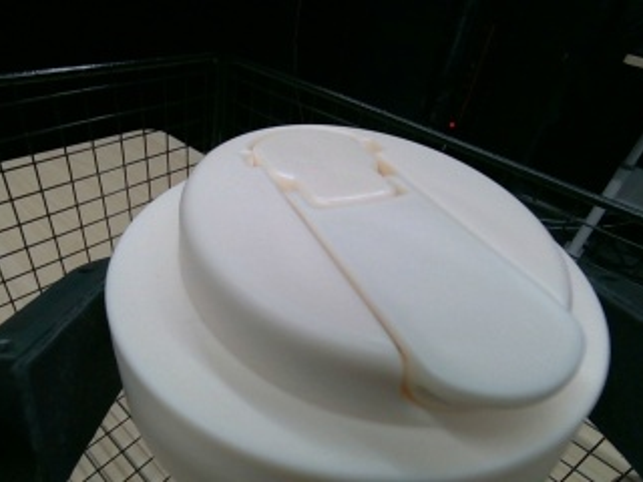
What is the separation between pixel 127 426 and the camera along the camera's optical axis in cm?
22.1

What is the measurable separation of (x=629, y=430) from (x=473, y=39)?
162.5cm

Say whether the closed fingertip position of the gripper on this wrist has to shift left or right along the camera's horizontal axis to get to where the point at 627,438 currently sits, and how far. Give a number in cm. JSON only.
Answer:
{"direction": "right", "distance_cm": 4.8}

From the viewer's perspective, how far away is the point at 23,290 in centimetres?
28.4

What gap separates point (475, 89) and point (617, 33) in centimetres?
39.4

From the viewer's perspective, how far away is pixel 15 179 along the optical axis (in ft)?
1.274

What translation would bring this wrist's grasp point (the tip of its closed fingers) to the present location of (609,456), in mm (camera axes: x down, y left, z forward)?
(119, -165, 151)

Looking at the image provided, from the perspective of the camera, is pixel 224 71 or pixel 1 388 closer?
pixel 1 388

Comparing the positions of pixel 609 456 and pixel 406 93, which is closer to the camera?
pixel 609 456

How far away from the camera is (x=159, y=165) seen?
1.483 feet

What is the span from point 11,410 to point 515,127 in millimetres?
1559

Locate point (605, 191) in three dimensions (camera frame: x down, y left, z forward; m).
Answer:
(-0.177, -1.013, 1.621)

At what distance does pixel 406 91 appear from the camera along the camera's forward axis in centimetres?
142.6

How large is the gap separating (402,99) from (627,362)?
4.817 feet

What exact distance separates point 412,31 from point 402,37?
1.37 inches

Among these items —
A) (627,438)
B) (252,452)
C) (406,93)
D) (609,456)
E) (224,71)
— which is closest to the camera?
(252,452)

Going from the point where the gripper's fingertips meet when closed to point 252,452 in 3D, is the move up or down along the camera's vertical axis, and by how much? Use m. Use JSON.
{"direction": "down", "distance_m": 0.019}

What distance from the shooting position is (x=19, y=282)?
0.289 m

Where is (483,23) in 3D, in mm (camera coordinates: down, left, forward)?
(-701, -517, 1431)

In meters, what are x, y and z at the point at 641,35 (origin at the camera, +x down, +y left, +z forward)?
(-0.501, -0.776, 1.108)

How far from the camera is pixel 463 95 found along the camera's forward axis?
5.047 ft

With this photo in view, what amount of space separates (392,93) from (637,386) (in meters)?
1.484

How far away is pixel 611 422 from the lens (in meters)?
0.076

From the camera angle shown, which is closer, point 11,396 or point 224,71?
point 11,396

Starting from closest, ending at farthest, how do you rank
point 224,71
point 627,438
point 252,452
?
1. point 252,452
2. point 627,438
3. point 224,71

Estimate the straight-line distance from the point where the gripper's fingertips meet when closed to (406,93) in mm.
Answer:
1430

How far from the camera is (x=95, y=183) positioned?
0.404 metres
